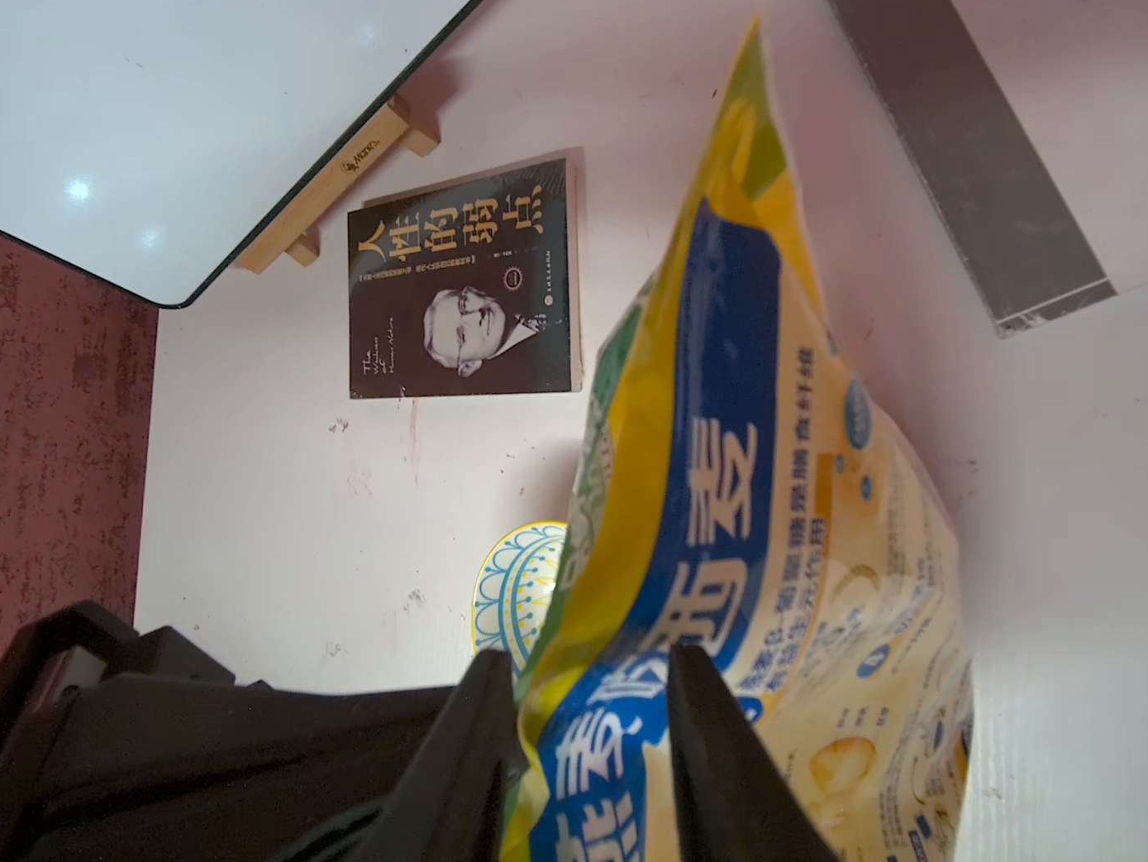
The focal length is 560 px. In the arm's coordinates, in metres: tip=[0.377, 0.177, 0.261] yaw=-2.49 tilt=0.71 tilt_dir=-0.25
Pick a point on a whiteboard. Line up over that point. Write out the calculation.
Whiteboard: pixel (163, 43)
Where the gripper would land: (586, 680)
Offset right in the image ≈ -0.346 m
Offset up in the image ≈ 0.255 m
Image right, in the arm's axes = (cos(yaw), sin(yaw)) = (cos(-2.49), sin(-2.49)) = (-0.795, -0.606)
Image up, in the arm's axes = (-sin(yaw), cos(yaw)) = (0.606, -0.795)
Move = offset right × image right + offset up × image up = -0.346 × (-0.795, -0.606) + 0.255 × (0.606, -0.795) = (0.430, 0.007) m
Target = tip + move = (0.377, 0.177) + (0.430, 0.007) = (0.807, 0.184) m
Distance to move = √(0.430² + 0.007²) = 0.430 m
Lined up already (within 0.02 m)? 0.430 ≥ 0.02, so no
